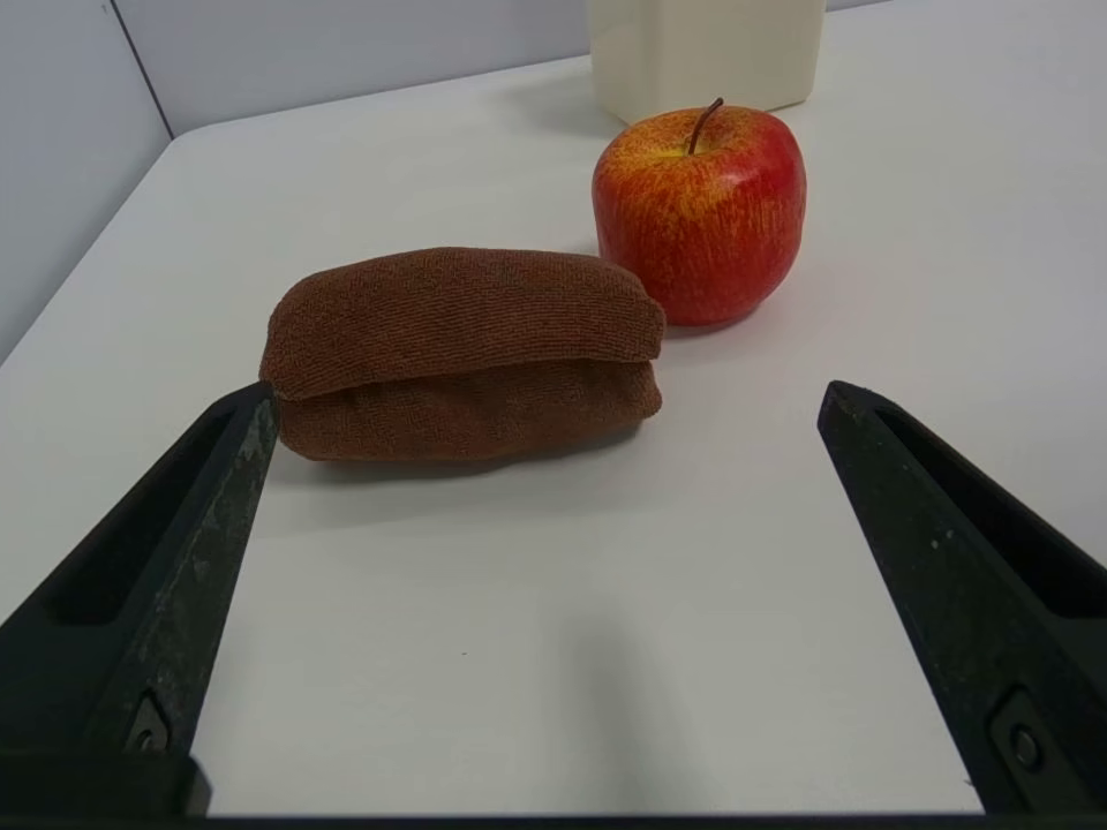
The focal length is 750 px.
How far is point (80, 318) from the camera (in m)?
0.39
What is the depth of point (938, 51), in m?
0.47
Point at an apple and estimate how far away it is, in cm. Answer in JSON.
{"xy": [700, 168], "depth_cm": 25.0}
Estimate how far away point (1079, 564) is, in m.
0.08
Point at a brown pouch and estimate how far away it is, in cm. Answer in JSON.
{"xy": [454, 353], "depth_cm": 21.7}
